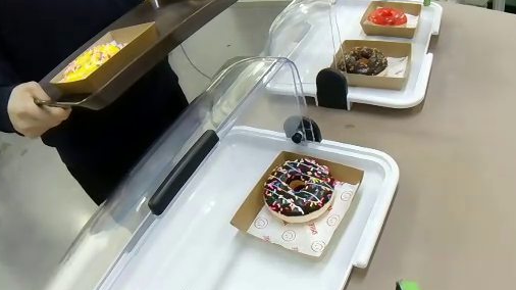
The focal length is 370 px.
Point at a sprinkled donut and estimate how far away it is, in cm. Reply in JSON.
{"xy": [298, 194], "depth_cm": 46.9}
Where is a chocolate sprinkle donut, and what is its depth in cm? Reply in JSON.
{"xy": [361, 60], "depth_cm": 66.2}
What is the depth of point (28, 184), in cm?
214.5
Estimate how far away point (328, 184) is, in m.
0.47
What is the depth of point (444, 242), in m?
0.43
